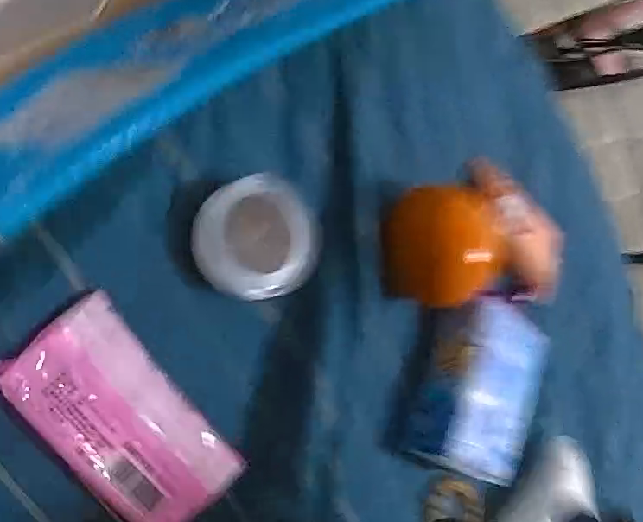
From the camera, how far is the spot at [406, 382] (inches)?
11.7 in from the camera.

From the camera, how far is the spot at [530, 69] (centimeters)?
It's 41.2 cm away.

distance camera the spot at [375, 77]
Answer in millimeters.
It's 310 mm away.

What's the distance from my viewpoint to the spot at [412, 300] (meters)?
The spot at [412, 300] sits about 0.299 m away.

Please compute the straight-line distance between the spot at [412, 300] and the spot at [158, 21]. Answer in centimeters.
Around 19.6 cm.

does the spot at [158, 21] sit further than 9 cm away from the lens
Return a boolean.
True

